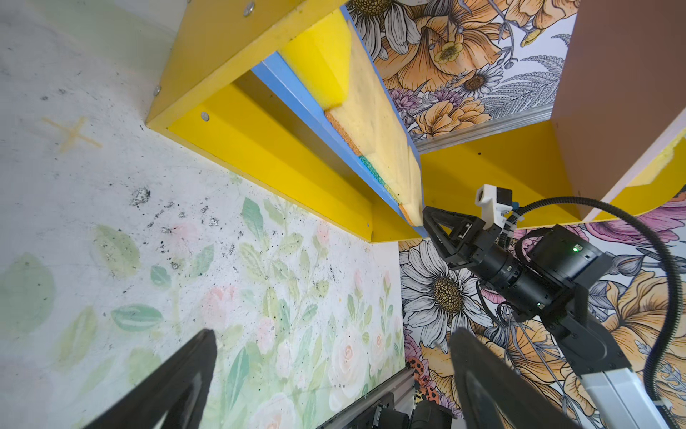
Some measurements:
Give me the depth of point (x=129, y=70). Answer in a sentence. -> From where the picture was taken, point (x=129, y=70) is about 219 mm away.
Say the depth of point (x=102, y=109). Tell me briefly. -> Point (x=102, y=109) lies at roughly 198 mm from the camera.
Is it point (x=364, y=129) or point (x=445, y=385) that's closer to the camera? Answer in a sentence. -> In this photo, of point (x=364, y=129) and point (x=445, y=385), the one closer to the camera is point (x=364, y=129).
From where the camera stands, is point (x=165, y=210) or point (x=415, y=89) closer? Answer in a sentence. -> Between point (x=165, y=210) and point (x=415, y=89), the one that comes first in depth is point (x=165, y=210).
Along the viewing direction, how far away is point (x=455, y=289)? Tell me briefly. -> Point (x=455, y=289) appears at a camera distance of 772 mm.
